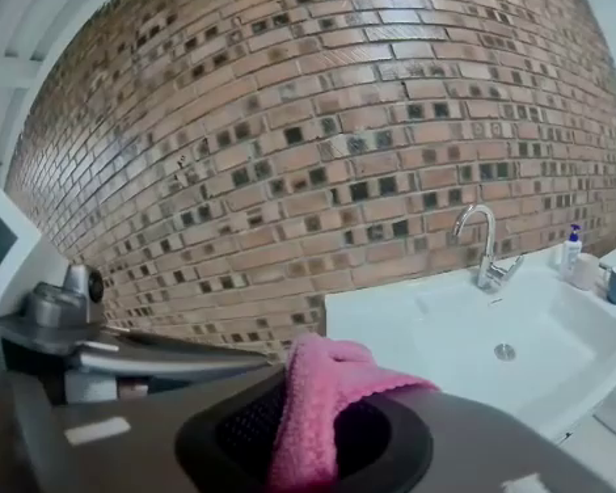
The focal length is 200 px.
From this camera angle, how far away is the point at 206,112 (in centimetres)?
47.4

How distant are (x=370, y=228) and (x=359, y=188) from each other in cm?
11.4

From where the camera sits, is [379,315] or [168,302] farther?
[168,302]

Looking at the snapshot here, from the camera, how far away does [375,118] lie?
17.76 inches

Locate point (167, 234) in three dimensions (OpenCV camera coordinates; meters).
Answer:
(-0.476, -0.052, 0.595)

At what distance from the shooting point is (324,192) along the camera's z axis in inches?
20.44

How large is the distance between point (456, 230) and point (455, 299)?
20.0cm

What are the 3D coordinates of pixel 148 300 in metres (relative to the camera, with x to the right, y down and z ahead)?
(-0.689, 0.217, 0.699)

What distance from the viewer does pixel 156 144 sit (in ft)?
1.666

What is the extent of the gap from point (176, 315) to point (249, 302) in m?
0.365

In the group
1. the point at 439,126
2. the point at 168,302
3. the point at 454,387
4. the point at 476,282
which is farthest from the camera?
the point at 168,302

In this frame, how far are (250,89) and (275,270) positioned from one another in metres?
0.515

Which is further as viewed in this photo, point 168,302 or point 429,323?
point 168,302

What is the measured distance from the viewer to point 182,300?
675 millimetres

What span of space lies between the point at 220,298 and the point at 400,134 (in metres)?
0.746

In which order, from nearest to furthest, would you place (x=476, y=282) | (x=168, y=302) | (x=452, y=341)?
(x=452, y=341) < (x=476, y=282) < (x=168, y=302)

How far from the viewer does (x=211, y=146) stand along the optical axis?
503 millimetres

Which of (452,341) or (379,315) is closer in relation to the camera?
(452,341)

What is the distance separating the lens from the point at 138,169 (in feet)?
1.755

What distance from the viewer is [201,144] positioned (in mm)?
503

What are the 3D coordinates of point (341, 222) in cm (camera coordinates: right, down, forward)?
(9.1, -6.7, 53.9)

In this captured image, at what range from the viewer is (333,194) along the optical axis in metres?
0.519

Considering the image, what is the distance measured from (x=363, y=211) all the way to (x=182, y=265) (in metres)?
0.616
